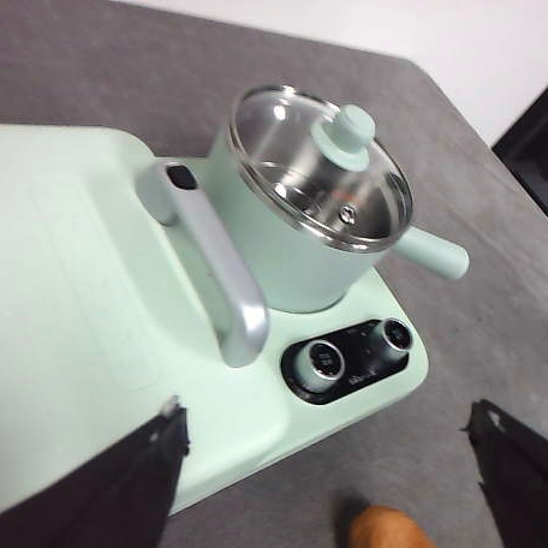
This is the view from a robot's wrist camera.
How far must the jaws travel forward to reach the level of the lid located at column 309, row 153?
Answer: Roughly 0.296 metres
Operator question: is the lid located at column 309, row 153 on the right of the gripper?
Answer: No
